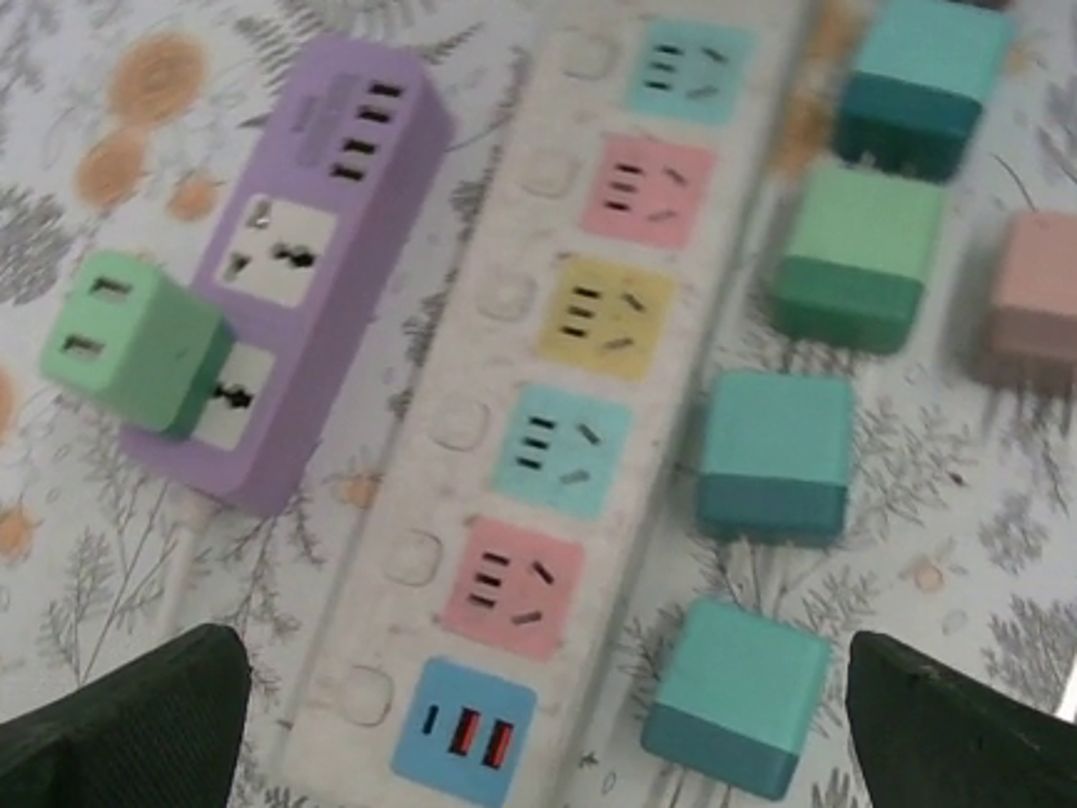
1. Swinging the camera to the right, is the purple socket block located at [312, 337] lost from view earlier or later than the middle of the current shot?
Earlier
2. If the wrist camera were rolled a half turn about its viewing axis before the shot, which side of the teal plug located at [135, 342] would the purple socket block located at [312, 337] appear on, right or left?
Left
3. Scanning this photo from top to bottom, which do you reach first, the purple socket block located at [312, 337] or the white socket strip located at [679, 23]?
The white socket strip
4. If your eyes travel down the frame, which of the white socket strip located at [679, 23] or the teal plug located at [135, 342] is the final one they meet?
The teal plug
